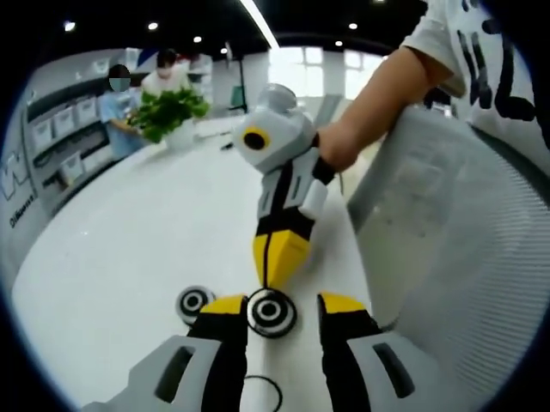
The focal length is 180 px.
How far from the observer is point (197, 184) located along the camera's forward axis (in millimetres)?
385

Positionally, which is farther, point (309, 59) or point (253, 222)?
point (309, 59)

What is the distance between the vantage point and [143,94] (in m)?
0.487

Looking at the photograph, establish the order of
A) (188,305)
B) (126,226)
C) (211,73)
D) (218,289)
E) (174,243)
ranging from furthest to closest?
(211,73) → (126,226) → (174,243) → (218,289) → (188,305)

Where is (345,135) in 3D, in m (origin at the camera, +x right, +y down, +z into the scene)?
(0.083, -0.093, 0.203)

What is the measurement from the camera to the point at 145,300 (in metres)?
0.153

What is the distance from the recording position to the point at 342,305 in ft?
0.279

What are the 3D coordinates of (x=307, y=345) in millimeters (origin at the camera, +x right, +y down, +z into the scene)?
(24, 117, 125)

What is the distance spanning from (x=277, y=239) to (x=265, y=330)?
0.252 feet

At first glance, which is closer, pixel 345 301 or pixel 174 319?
pixel 345 301

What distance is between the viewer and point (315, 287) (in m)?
0.175

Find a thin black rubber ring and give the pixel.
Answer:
(262, 377)

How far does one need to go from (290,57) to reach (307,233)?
16.737 feet

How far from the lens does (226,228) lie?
25.8 centimetres

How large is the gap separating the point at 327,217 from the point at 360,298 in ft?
0.447

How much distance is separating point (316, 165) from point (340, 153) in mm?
63

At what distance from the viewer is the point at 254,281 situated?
0.604 feet

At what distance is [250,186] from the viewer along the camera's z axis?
0.358 m
